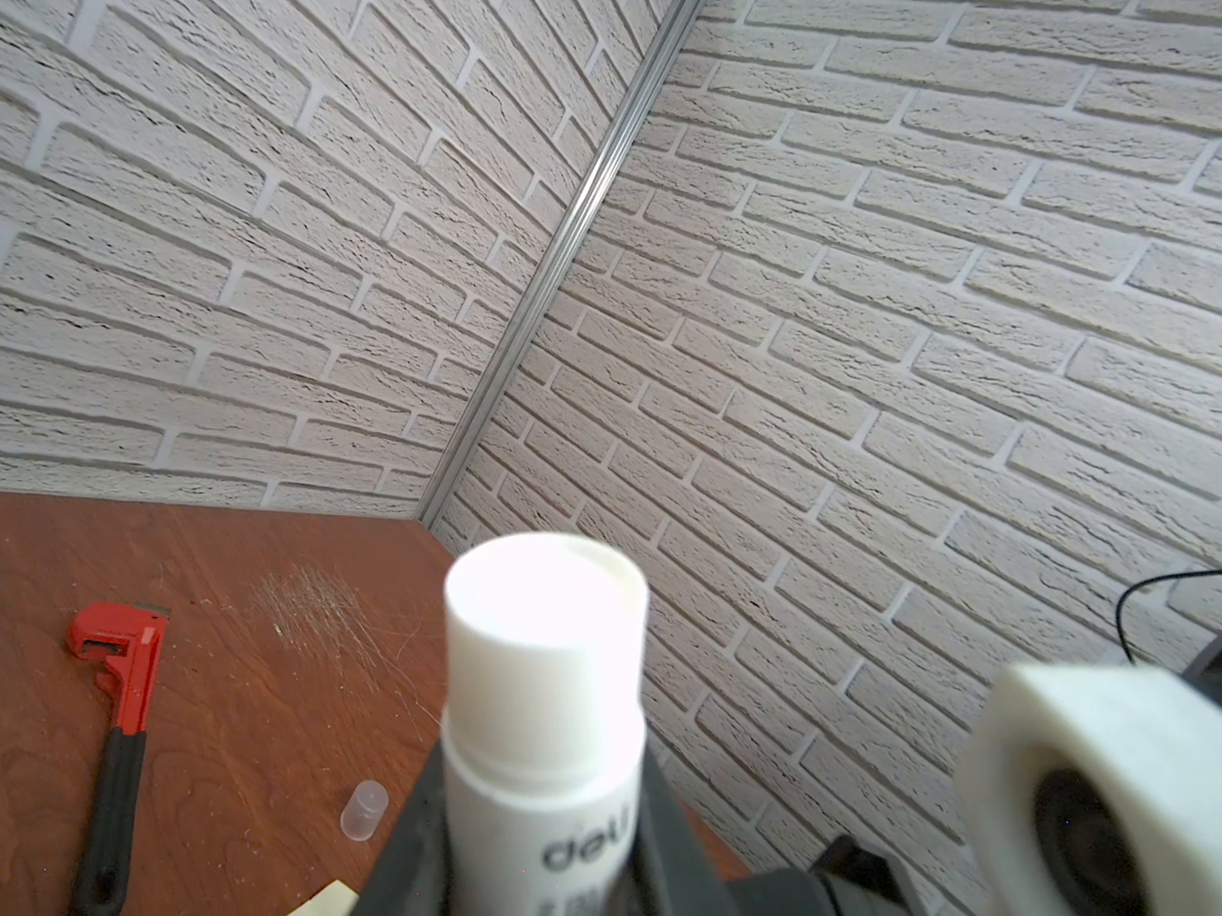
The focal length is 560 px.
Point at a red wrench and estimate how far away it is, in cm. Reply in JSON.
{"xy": [117, 635], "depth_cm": 40.4}
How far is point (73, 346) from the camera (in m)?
0.518
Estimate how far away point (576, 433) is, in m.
0.843
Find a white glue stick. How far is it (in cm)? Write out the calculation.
Position in the image: (547, 597)
Opposite edges: (441, 723), (644, 727)
Apparent size = √((644 − 441)² + (727 − 723)²) = 203 px
Actual size ≈ 2.4 cm
Depth = focal length × actual size / apparent size = 560 × 2.4 / 203 = 6.6 cm
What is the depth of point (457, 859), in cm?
7.1
